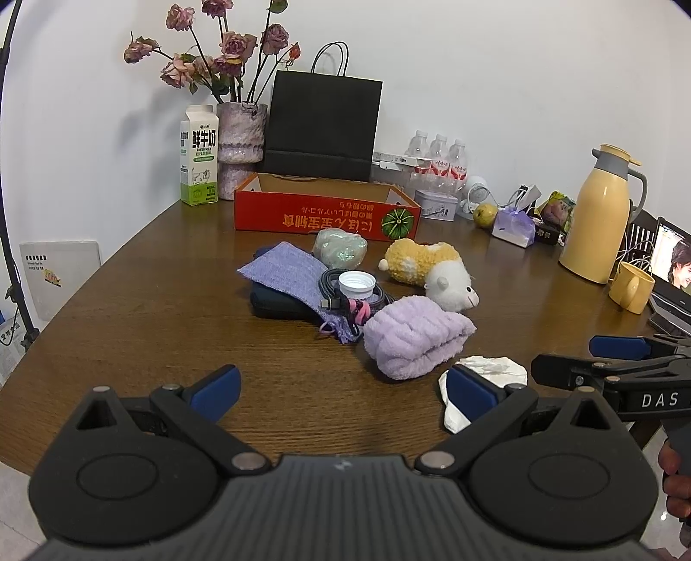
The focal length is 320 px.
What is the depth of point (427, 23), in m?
0.660
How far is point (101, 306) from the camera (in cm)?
28.7
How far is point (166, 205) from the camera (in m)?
0.812
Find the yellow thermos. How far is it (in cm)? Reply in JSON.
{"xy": [600, 216], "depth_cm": 52.3}
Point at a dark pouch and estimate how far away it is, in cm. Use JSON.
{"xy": [277, 302], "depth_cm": 30.5}
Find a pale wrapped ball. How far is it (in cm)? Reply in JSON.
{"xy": [340, 247], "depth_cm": 39.4}
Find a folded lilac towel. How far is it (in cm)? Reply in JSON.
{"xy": [415, 337], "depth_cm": 24.2}
